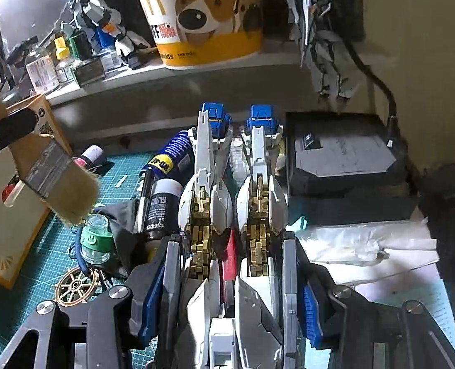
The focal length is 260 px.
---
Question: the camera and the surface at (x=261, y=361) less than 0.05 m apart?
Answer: no

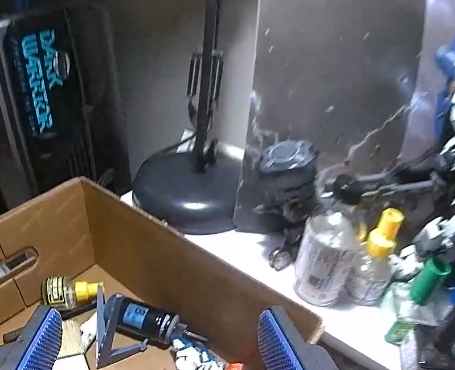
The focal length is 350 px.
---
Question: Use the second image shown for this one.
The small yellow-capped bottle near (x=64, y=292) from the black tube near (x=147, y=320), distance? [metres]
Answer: 0.118 m

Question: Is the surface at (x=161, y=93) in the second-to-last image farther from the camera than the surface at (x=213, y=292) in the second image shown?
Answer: yes

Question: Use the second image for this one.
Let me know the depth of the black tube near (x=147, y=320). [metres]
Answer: 0.378 m

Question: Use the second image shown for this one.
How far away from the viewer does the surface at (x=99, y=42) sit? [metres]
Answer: 0.424 m

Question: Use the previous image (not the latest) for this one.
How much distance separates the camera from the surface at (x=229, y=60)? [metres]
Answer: 0.254 m

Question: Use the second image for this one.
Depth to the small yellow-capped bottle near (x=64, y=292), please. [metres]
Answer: 0.397 m

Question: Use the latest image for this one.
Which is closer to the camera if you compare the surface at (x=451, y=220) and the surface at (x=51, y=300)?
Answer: the surface at (x=451, y=220)

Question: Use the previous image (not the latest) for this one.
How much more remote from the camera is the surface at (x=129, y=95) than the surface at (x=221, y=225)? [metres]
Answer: 0.305 m

